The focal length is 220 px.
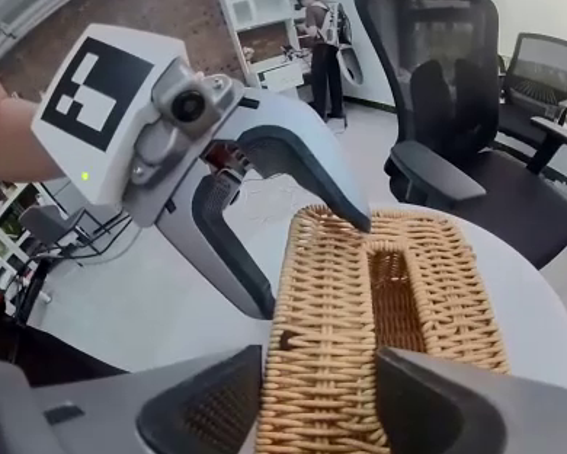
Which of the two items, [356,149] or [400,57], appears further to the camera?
[356,149]

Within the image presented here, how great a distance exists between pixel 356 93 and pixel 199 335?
3.425m

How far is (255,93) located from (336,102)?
282.3cm

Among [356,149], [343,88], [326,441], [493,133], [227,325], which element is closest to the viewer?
[326,441]

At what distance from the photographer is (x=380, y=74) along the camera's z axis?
2.218 meters

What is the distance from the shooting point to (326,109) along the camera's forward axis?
2.512 m

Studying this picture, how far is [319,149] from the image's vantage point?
0.440ft

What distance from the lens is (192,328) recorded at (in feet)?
0.883

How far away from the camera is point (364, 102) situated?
2.742 metres

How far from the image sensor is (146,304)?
1515 millimetres

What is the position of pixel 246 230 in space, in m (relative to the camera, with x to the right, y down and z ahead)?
(-0.253, 0.023, 1.493)

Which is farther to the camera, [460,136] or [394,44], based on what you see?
[460,136]

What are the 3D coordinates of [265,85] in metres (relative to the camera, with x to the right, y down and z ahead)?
(-0.226, -1.493, 2.121)

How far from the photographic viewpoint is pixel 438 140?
1.918ft

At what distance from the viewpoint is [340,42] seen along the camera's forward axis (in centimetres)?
191.0

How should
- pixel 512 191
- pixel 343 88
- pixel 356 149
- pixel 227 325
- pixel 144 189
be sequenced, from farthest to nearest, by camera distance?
pixel 343 88, pixel 356 149, pixel 512 191, pixel 227 325, pixel 144 189

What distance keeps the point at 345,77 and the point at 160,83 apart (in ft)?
8.950

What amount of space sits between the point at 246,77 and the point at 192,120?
310.2cm

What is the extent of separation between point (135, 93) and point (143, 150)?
0.031 metres

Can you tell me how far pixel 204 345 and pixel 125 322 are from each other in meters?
1.755

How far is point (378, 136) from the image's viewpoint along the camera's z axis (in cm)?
196.8

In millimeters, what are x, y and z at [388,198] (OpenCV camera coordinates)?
(685, -194, 1321)

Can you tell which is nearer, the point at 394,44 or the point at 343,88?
the point at 394,44
